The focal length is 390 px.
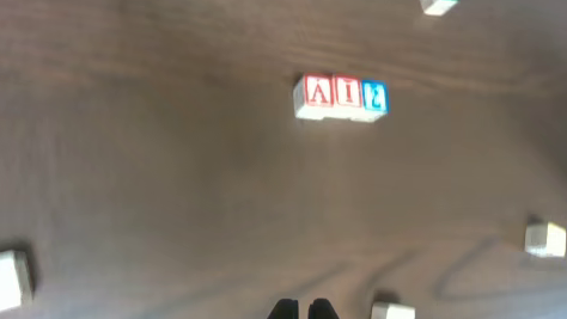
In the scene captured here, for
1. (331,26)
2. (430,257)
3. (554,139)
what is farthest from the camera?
(554,139)

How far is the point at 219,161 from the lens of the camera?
1.147 ft

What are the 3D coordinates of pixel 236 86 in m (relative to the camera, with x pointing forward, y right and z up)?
(0.374, -0.044, 0.068)

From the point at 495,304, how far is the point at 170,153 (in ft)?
1.240

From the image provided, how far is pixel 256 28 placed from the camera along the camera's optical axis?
0.398 m

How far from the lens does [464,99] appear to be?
1.549 feet

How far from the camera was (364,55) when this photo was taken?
0.436 meters

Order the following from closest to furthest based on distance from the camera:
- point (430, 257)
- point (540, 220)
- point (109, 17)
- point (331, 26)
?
point (109, 17) → point (430, 257) → point (331, 26) → point (540, 220)

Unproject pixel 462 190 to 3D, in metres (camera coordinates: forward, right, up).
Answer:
(0.435, 0.205, -0.036)

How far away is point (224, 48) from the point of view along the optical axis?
1.247ft

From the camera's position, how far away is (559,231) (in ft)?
1.410

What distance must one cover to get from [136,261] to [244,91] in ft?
0.586

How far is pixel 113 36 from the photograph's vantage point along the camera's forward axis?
0.347 metres

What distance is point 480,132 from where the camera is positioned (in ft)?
1.533

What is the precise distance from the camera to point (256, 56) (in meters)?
0.390

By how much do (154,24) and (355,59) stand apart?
0.208 m

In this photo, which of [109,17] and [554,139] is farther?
[554,139]

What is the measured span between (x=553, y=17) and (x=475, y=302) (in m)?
0.459

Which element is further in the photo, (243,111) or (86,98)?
(243,111)

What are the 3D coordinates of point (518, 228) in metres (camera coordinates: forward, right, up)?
(0.449, 0.283, -0.083)

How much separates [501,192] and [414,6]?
0.252 metres

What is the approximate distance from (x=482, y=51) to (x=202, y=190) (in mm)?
408

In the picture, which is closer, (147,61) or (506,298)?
(147,61)
